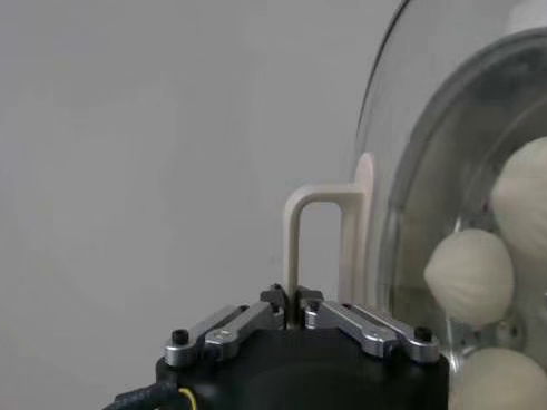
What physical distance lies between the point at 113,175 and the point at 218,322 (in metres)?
0.40

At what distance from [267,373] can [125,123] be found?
1.474 ft

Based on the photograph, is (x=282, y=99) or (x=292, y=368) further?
(x=282, y=99)

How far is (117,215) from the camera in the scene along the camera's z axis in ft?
1.69

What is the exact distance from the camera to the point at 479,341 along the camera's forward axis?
0.31 metres

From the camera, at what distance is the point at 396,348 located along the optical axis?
15.5cm

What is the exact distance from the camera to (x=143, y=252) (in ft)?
1.72

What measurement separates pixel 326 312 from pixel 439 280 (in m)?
0.15

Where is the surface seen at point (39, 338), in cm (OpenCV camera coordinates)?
(-35.0, 19.9, 53.7)

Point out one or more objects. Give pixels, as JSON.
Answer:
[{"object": "glass lid", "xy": [401, 167]}]

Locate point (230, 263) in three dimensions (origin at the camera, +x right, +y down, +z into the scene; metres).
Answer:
(-0.063, 0.085, 0.532)

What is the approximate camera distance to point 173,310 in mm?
538

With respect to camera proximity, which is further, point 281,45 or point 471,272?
point 281,45

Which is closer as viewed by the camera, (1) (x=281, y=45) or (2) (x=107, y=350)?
(1) (x=281, y=45)

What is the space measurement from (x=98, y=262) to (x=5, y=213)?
5.87 inches

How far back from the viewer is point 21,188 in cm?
51.0

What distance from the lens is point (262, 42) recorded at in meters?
0.49

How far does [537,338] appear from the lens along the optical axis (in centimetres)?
24.8
